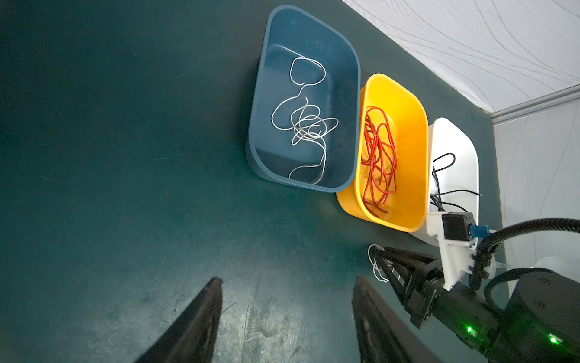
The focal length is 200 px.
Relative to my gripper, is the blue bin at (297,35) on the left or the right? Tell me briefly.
My answer: right.
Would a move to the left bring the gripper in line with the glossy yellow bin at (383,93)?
No
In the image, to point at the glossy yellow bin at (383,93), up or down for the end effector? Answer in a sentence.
The gripper should go up.
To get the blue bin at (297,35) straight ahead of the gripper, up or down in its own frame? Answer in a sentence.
For pointing at the blue bin at (297,35), the required vertical shift in the gripper frame is up.
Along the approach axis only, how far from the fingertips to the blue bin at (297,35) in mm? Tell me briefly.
325 millimeters from the fingertips.
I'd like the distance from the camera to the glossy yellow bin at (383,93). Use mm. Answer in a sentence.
The camera is 387 millimeters from the glossy yellow bin at (383,93).
